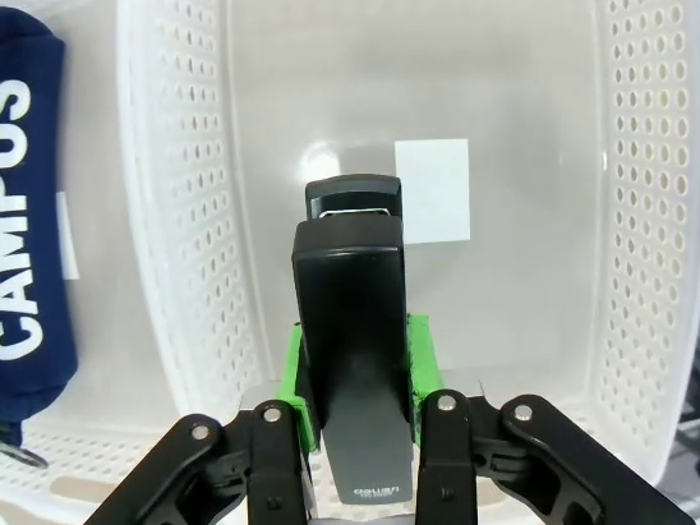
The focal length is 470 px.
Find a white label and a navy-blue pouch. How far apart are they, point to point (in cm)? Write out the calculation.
White label: at (432, 165), depth ≈ 21.8 cm
Navy-blue pouch: at (38, 350), depth ≈ 19.6 cm
Difference across the image ≈ 24.0 cm
Depth difference = 21.8 - 19.6 = 2.2 cm
Straight-line distance = √(difference across the image² + depth difference²) = √(24.0² + 2.2²) = 24.1 cm
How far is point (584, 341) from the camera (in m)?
0.245
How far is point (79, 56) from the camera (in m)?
0.187
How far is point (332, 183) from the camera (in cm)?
15.0
